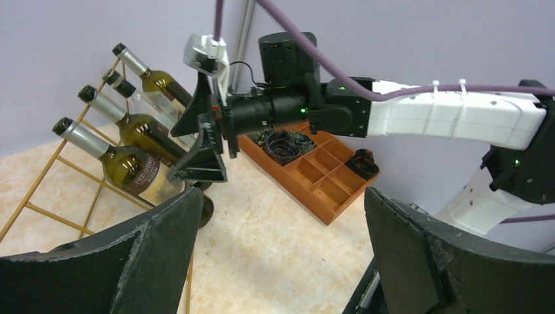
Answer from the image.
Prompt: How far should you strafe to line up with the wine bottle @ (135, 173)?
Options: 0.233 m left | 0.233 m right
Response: 0.233 m left

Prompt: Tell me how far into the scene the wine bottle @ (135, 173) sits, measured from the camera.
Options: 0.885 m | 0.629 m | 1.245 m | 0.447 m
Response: 0.447 m

